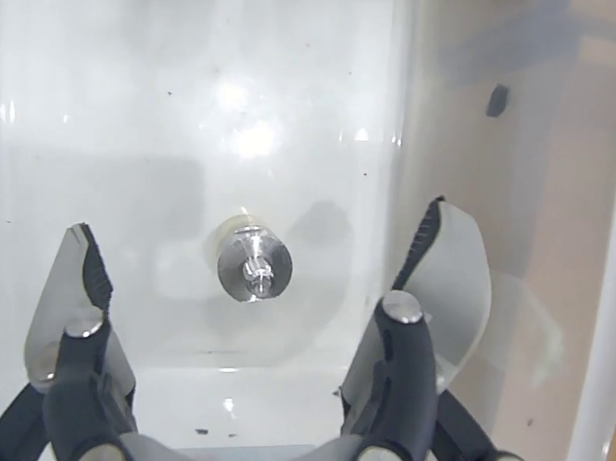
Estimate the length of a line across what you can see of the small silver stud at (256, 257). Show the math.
Actual size ≈ 2.5 cm
Edges: (217, 259), (291, 257)
Size in the image = √((291 - 217)² + (259 - 257)²) = 74 px
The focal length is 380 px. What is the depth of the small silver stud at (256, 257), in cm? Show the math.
Depth = focal length × actual size / size in the image = 380 × 2.5 / 74 = 12.8 cm
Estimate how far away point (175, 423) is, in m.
0.18
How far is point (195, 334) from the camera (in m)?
0.18
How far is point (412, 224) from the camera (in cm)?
16.6
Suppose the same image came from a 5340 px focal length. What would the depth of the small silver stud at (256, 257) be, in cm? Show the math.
Depth = focal length × actual size / size in the image = 5340 × 2.5 / 74 = 180.4 cm
